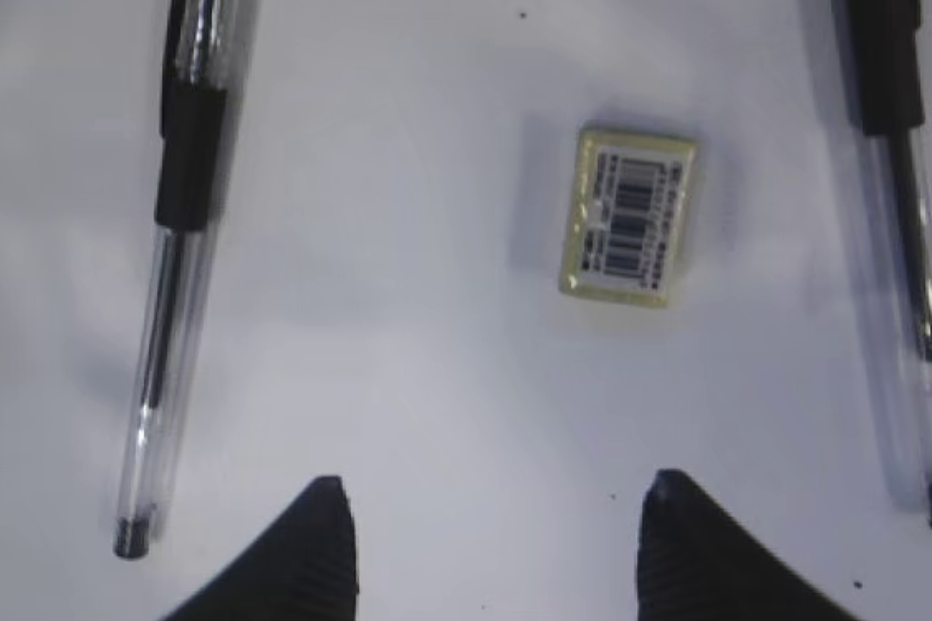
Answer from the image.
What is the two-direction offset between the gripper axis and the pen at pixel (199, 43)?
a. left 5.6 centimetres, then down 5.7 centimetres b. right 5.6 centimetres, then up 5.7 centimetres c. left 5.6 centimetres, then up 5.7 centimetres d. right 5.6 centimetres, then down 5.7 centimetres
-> c
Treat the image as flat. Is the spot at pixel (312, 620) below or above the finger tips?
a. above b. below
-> b
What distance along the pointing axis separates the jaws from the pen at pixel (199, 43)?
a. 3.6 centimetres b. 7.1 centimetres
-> b
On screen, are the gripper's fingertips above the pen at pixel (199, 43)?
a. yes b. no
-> b
